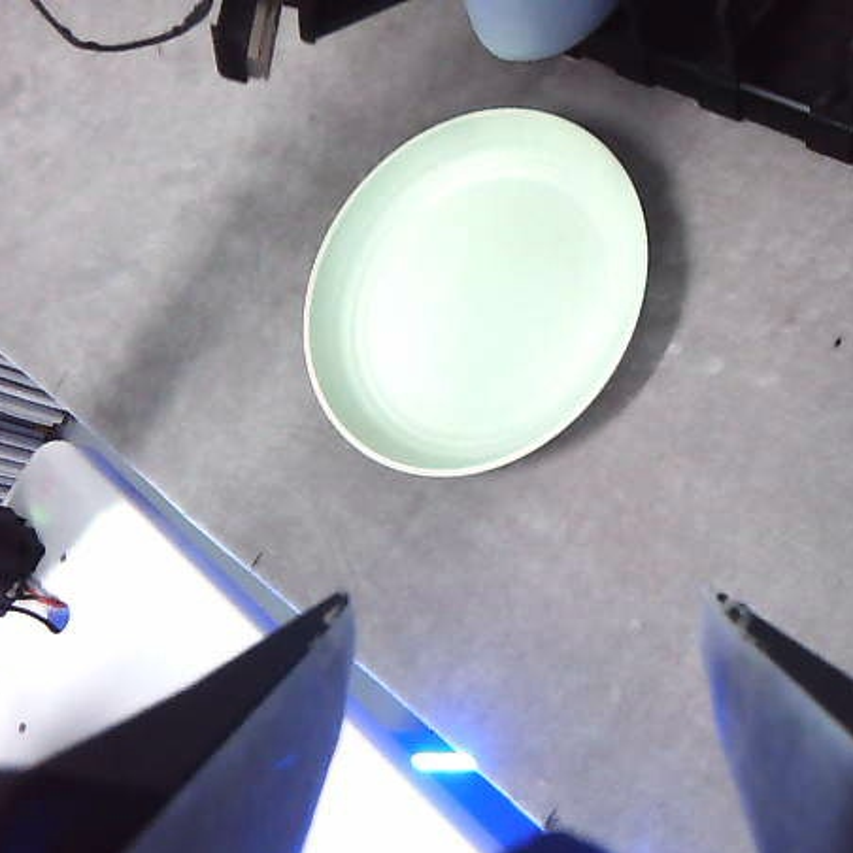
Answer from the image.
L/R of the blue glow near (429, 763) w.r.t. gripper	left
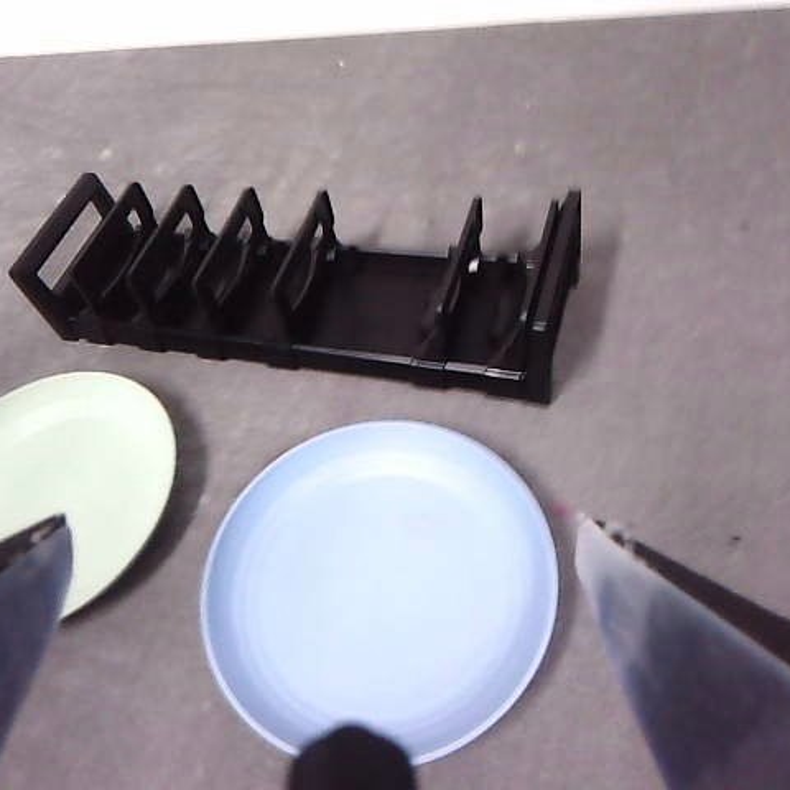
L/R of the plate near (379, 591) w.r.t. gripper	right
